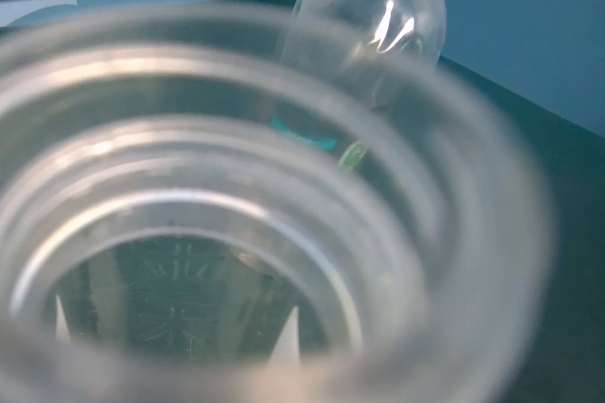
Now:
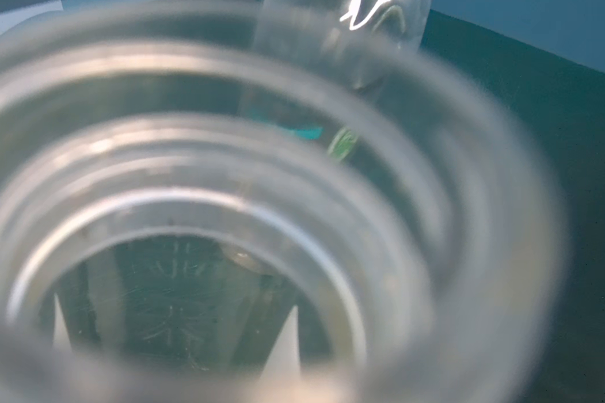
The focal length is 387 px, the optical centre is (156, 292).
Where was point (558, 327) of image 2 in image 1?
[527, 344]
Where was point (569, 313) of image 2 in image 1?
[537, 332]
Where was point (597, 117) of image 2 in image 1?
[565, 160]
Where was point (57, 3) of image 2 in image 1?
out of view
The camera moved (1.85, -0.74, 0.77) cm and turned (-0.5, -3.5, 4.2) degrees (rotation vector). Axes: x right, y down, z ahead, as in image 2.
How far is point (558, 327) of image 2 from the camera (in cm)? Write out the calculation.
Same point in image 1: (527, 344)
Lens distortion: small
Corrected for the turn = (527, 344) rotated by (0.5, 3.5, -4.2) degrees = (578, 314)
Parallax in x = 578 - 558 = 20 px
Pixels from centre = 578 - 156 = 422 px
Depth = (focal length · move right - pixels from centre · move ahead) / parallax = (387 · 1.85 - 422 · 0.77) / 20 = (715.95 - 324.94) / 20 = 391.01 / 20 = 19.6 cm
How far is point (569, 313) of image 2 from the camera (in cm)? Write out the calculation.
Same point in image 1: (537, 332)
Lens distortion: small
Corrected for the turn = (537, 332) rotated by (0.5, 3.5, -4.2) degrees = (588, 300)
Parallax in x = 588 - 569 = 19 px
Pixels from centre = 588 - 156 = 432 px
Depth = (focal length · move right - pixels from centre · move ahead) / parallax = (387 · 1.85 - 432 · 0.77) / 19 = (715.95 - 332.64) / 19 = 383.31 / 19 = 20.2 cm
